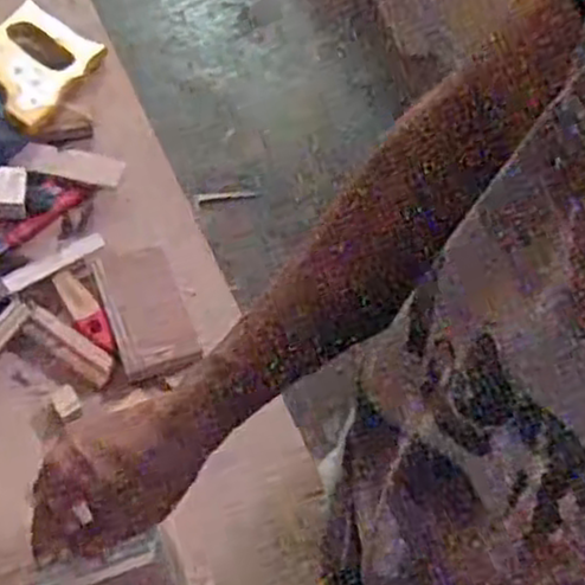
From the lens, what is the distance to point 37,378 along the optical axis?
629mm

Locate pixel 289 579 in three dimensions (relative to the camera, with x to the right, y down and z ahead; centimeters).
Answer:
(-0.4, 19.0, 59.6)

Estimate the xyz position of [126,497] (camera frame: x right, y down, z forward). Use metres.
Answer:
(-0.096, 0.115, 0.493)

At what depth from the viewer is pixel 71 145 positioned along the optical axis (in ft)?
2.315

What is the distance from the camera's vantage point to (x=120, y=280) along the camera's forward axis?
2.198ft

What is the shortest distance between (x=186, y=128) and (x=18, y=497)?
124.6 cm

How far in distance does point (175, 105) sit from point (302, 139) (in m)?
0.277

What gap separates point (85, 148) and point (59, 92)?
0.059 metres

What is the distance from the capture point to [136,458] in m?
0.485

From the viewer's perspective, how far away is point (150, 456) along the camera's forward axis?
19.15 inches

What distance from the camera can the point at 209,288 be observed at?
68.4 cm

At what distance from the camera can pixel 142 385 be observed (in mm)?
631

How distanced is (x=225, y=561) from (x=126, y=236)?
0.853ft

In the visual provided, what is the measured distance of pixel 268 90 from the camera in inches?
74.68

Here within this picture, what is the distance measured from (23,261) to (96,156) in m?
0.113

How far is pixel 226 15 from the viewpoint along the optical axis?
1980 millimetres

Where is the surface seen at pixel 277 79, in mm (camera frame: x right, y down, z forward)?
(-38, -487, 1935)

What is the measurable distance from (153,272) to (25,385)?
0.428 feet
